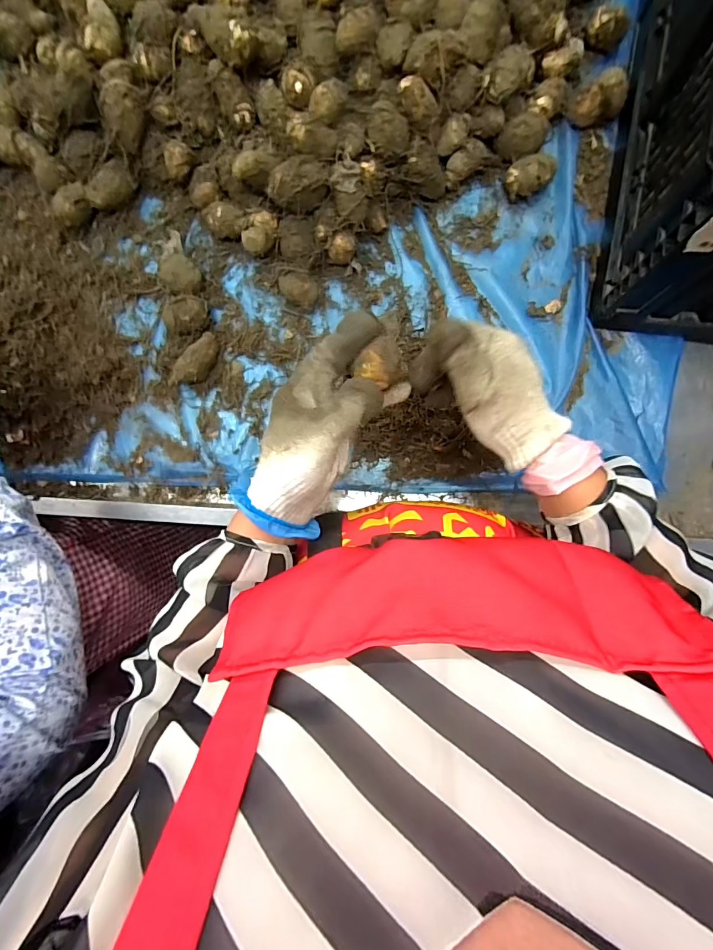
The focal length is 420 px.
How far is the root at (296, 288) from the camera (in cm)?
46.7
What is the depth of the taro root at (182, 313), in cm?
46.5
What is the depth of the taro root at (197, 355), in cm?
46.6
